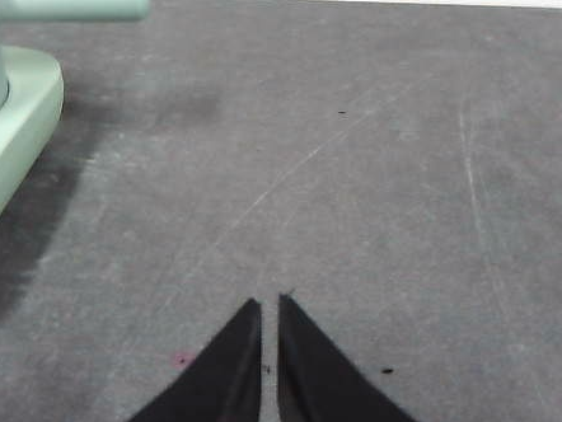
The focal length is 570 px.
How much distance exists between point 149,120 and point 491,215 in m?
0.25

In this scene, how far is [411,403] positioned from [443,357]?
31 mm

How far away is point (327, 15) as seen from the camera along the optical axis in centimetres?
64.3

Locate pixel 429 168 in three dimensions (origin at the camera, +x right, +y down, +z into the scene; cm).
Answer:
(10.1, -2.9, 39.3)

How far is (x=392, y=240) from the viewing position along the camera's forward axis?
0.33 metres

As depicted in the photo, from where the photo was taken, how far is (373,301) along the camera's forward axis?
290mm

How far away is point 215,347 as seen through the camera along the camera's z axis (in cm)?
9.9

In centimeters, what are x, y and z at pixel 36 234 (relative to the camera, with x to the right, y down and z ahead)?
(-13.4, 1.3, 31.3)

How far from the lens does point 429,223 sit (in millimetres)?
344

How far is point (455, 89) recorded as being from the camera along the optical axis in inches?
19.61

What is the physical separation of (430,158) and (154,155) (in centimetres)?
19.1

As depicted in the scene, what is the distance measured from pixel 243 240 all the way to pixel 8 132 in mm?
136

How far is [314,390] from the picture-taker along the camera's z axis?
85mm

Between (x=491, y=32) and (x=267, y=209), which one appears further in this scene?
(x=491, y=32)

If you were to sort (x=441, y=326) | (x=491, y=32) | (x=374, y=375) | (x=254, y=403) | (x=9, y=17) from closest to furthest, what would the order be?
(x=254, y=403) → (x=374, y=375) → (x=441, y=326) → (x=9, y=17) → (x=491, y=32)

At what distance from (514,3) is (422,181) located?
16.56 inches

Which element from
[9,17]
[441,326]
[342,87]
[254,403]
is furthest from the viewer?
[342,87]

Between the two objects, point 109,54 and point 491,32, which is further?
point 491,32

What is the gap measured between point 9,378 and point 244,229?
0.460 feet

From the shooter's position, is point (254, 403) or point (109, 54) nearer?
point (254, 403)

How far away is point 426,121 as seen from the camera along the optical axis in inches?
17.65

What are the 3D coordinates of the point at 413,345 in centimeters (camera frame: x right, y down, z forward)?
(6.1, 6.2, 27.0)

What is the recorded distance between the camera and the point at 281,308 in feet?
0.38
